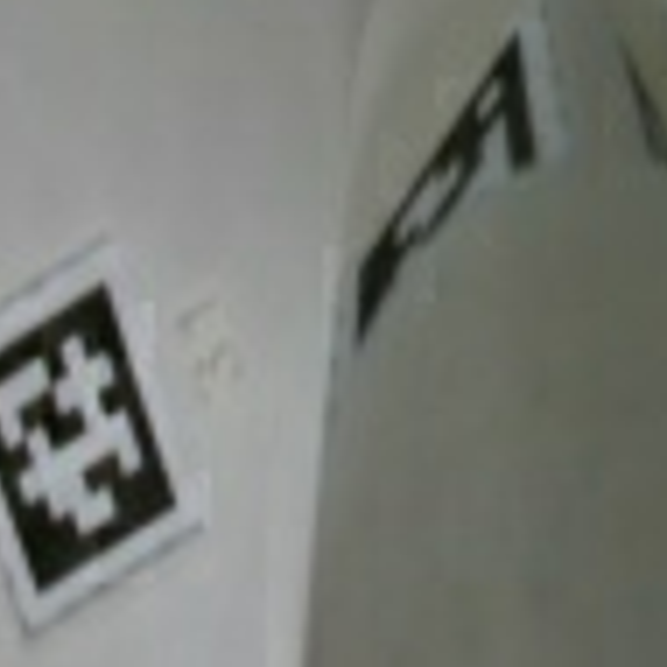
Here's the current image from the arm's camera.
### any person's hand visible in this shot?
No, none visible.

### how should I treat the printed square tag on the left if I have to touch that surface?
Don't cover, scratch or peel it.

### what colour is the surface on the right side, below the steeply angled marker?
It's a dull greenish grey.

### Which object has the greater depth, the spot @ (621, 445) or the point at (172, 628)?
the point at (172, 628)

